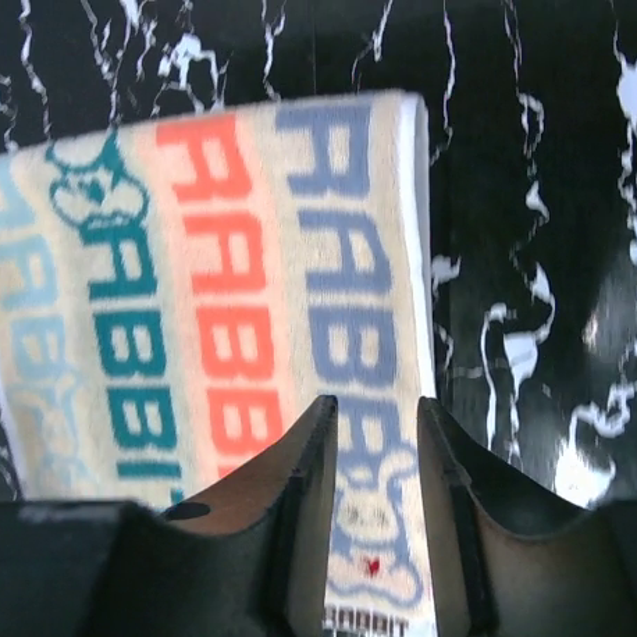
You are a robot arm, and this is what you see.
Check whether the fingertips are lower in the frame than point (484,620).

No.

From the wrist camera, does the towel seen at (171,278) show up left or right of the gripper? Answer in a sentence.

Relative to the end effector, the towel falls on the left.

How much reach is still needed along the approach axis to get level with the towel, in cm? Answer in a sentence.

The axial distance from the jaws to the towel is 10.9 cm.

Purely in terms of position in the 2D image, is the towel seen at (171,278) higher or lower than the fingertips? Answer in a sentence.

In the 2D image, the towel seen at (171,278) appears higher than the fingertips.

